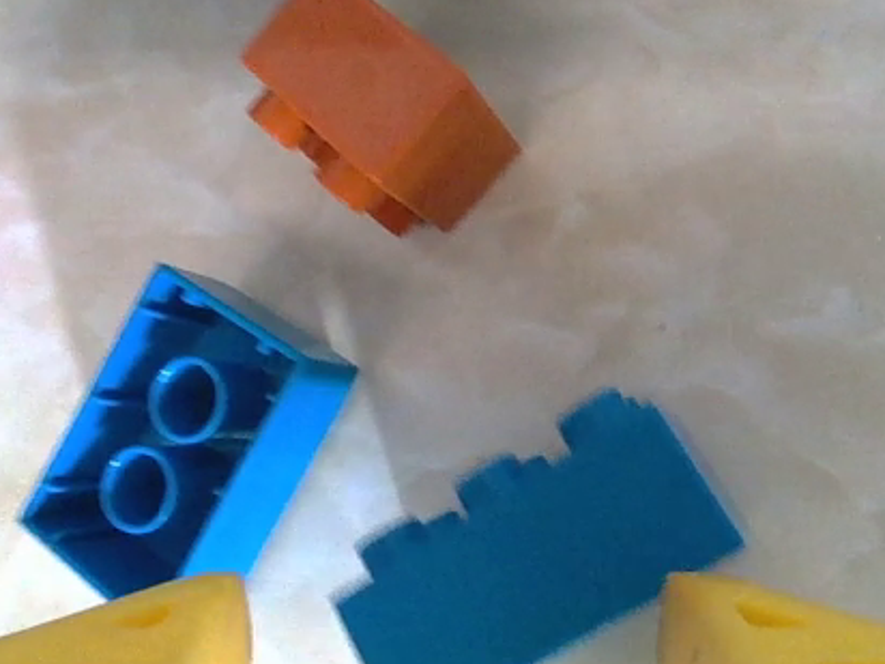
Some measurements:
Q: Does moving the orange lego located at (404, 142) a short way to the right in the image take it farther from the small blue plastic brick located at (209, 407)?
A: Yes
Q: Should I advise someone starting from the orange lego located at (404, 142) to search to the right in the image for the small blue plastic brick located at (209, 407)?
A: No
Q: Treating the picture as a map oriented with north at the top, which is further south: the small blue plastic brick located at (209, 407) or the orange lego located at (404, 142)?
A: The small blue plastic brick
